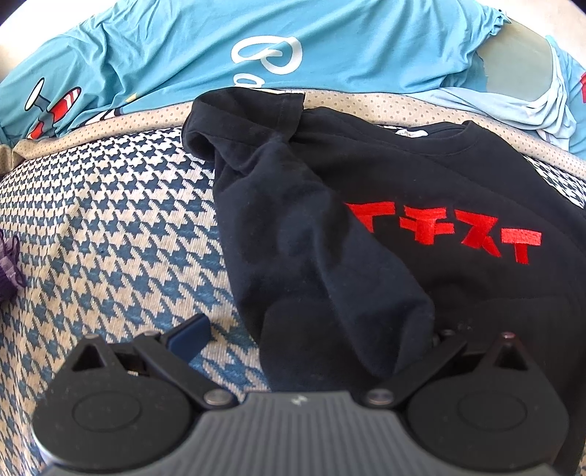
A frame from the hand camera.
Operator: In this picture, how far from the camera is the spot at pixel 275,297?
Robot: 14.2 centimetres
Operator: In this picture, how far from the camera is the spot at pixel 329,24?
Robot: 20.3 centimetres
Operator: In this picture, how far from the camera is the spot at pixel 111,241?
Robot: 17.8 centimetres
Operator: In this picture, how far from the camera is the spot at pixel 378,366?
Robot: 10.8 centimetres
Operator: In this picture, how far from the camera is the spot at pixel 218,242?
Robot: 17.7 centimetres
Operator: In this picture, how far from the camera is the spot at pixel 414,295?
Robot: 10.4 centimetres
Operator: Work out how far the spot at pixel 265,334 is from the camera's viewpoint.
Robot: 13.7 centimetres
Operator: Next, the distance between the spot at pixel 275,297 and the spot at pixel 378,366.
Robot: 6.3 centimetres
